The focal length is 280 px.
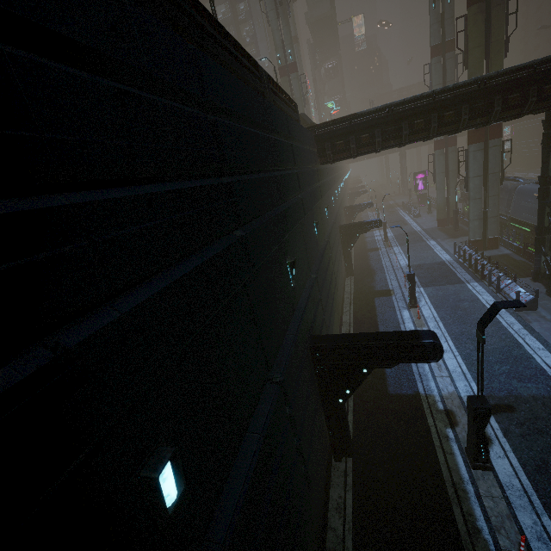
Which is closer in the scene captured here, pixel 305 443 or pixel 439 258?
pixel 305 443

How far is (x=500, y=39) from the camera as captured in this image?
19.4 m

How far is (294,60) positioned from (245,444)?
127 ft

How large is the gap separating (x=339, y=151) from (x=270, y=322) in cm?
1312

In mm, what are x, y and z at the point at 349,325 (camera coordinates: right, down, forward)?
(4916, 3268, 18188)

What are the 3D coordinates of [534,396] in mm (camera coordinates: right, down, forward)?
(9919, 4638, 10562)

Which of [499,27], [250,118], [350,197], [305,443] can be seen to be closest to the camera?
[250,118]

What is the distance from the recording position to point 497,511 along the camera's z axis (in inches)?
299

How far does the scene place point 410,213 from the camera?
149ft

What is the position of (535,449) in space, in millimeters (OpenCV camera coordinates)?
(8353, 5591, 8836)

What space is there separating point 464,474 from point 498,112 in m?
15.6

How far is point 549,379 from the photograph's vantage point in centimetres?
1111

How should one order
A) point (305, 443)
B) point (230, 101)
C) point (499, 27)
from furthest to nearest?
point (499, 27)
point (305, 443)
point (230, 101)

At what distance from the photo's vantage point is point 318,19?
54625 millimetres

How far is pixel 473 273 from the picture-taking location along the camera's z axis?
69.3 ft

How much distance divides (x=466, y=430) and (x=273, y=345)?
8.82 m

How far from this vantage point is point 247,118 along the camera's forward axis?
19.0 ft

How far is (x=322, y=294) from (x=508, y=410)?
806 centimetres

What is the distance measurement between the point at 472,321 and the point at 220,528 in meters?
17.0

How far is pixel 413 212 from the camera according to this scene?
4219 cm

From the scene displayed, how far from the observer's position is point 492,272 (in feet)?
63.7

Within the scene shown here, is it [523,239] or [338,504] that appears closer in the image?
[338,504]

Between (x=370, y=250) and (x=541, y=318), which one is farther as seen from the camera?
(x=370, y=250)
